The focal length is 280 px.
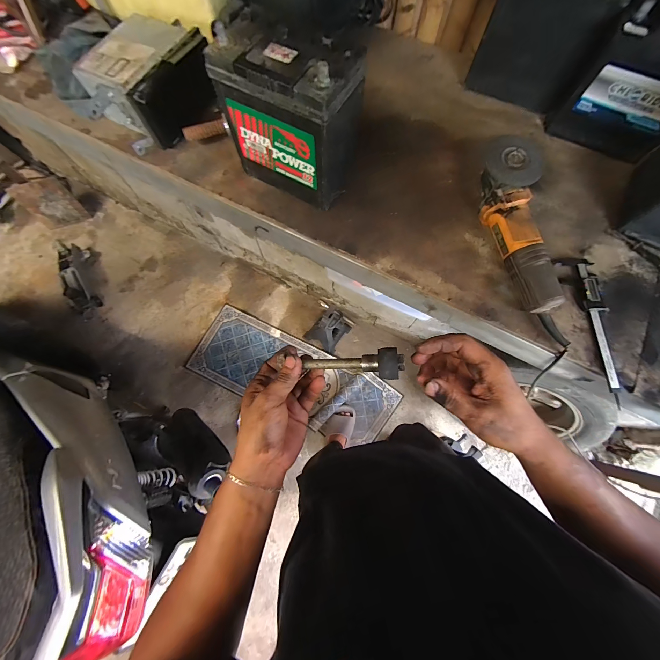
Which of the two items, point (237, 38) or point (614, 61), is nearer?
point (237, 38)

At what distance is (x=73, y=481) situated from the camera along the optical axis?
0.550 m

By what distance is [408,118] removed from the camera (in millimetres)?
608

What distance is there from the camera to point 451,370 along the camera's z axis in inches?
12.82

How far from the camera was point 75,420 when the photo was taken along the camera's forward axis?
2.298ft

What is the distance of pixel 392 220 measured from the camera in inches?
21.15

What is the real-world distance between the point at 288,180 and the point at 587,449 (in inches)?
63.98

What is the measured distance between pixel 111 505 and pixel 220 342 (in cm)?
96.2

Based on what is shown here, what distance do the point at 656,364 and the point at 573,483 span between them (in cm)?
37.4

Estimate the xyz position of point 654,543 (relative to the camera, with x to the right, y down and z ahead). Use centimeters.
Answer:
(29.7, 19.5, 25.4)

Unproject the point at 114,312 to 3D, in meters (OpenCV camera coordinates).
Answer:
(-1.220, -0.100, 1.567)

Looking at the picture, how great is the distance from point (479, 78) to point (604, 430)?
3.787ft

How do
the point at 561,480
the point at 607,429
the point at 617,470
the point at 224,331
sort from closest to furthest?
1. the point at 561,480
2. the point at 607,429
3. the point at 617,470
4. the point at 224,331

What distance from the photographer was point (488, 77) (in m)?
0.596

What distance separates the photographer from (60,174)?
6.349 ft

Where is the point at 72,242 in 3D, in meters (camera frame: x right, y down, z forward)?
(-1.542, -0.523, 1.663)

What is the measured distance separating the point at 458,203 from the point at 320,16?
0.424 m

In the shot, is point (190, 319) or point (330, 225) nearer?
point (330, 225)

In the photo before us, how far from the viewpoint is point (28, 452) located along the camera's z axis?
59.1cm

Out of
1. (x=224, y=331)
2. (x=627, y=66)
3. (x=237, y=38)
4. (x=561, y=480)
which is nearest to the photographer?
(x=561, y=480)

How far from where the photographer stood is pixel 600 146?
0.572m

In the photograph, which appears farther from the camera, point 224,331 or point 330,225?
point 224,331

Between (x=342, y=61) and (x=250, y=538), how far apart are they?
0.569 metres
